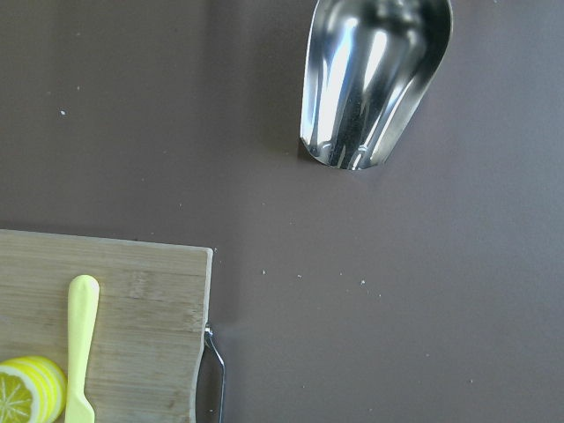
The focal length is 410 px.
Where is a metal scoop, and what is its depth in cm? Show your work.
Position in the image: (374, 50)
Edge pixels: (305, 75), (426, 87)
Size in pixels = sqrt((426 - 305)^2 + (87 - 75)^2) = 122 px
Actual size: about 9.0 cm
Depth = focal length * actual size / size in pixels = 410 * 9.0 / 122 = 30.2 cm
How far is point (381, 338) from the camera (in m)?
0.332
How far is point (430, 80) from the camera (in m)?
0.300
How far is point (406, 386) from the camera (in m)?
0.333
